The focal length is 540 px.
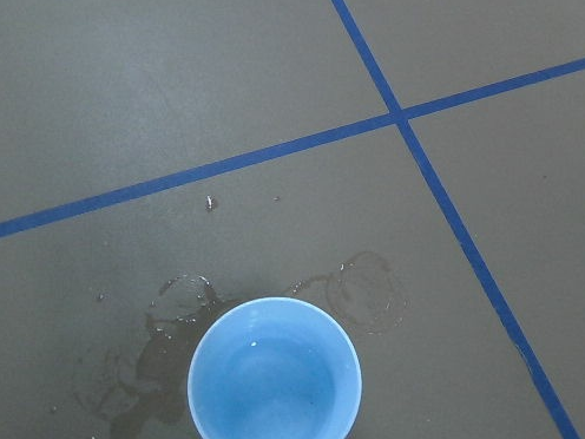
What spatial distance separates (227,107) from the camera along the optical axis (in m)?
0.406

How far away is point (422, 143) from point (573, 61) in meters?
0.166

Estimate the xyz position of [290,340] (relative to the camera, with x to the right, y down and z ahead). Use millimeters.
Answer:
(-1, 67, 303)

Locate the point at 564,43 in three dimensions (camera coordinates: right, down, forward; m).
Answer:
(0.235, -0.153, 0.457)

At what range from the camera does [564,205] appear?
0.390m

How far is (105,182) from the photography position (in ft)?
1.227

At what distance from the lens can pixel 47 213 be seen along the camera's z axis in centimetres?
36.2

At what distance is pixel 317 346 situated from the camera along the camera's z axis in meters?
0.288

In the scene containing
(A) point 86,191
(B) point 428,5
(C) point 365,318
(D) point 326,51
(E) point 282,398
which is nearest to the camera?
(E) point 282,398

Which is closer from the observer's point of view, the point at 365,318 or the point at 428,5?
the point at 365,318

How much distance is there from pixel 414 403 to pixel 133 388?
0.166 metres

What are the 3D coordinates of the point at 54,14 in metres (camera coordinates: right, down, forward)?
(-0.185, -0.160, 0.431)

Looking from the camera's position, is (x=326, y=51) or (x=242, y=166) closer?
(x=242, y=166)

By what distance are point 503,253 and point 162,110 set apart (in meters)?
0.264

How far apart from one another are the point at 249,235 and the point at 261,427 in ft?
0.398

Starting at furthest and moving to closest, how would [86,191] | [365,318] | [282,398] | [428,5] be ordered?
[428,5], [86,191], [365,318], [282,398]

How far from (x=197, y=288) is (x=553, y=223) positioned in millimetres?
254

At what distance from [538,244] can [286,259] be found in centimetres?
17.8

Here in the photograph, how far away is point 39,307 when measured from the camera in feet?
1.104

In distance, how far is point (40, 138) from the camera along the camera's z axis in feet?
1.263

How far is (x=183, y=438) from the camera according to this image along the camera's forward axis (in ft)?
1.021

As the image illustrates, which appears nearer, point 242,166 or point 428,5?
point 242,166

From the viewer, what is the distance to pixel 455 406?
0.327 metres
